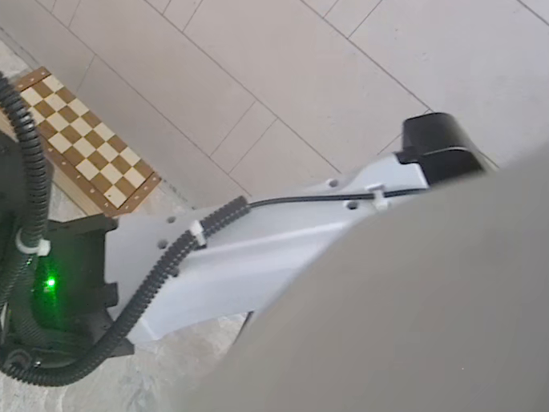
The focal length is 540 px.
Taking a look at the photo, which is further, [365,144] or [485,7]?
[365,144]

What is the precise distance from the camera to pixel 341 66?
28.56 inches

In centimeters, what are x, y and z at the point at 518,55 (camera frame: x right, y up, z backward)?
(24.6, 15.3, -67.5)

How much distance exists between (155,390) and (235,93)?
0.392m

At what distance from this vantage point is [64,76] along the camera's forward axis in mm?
841

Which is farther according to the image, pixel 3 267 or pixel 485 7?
pixel 485 7

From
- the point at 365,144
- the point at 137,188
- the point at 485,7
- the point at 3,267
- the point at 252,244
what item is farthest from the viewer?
the point at 365,144

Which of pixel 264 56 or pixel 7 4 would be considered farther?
pixel 7 4

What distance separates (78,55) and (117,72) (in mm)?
74

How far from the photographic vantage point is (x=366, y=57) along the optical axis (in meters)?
0.713

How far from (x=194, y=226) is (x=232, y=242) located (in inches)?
0.92

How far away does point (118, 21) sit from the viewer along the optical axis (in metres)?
0.767

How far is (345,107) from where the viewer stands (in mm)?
750

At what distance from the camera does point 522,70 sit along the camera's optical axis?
68.1cm

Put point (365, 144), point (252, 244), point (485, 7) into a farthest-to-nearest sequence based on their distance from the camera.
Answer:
point (365, 144)
point (485, 7)
point (252, 244)

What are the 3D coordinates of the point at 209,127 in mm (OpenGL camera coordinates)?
(-102, 109, -819)

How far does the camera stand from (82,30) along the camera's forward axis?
0.791m

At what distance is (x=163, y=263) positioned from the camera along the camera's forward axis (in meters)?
0.304

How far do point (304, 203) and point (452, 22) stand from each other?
0.433m

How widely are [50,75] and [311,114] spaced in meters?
0.374

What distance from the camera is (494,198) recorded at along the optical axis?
70 mm

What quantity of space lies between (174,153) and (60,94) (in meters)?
0.210

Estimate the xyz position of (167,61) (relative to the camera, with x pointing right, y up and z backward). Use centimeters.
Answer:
(-15.9, 20.0, -78.1)
